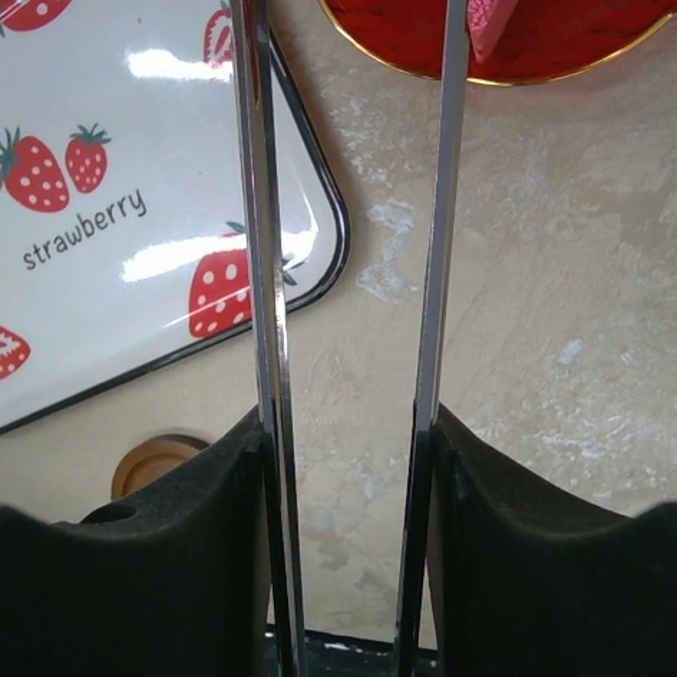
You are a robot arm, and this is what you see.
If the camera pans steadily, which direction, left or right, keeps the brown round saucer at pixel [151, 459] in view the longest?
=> left
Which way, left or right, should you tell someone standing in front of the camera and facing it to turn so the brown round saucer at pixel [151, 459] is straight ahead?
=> right
